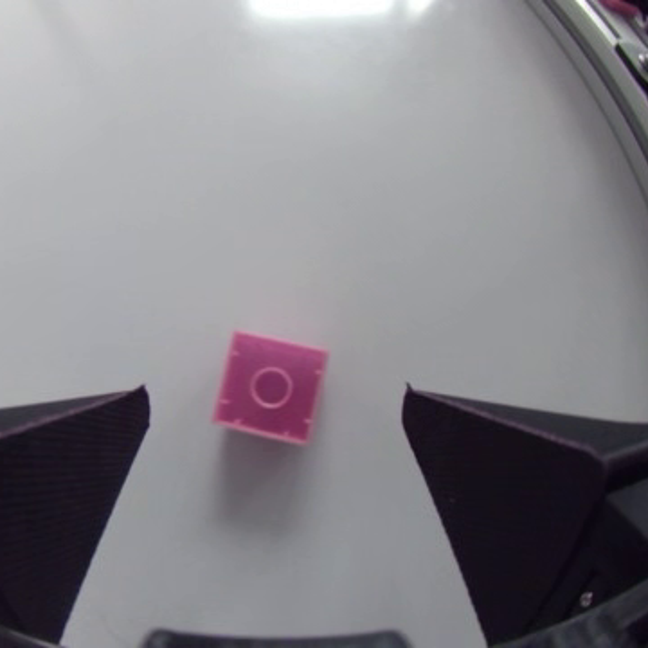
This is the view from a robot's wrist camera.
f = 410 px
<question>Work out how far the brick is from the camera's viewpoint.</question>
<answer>The estimated depth of the brick from the camera is 131 mm.</answer>
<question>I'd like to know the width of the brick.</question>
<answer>The span of the brick from edge to edge is 31 mm.</answer>
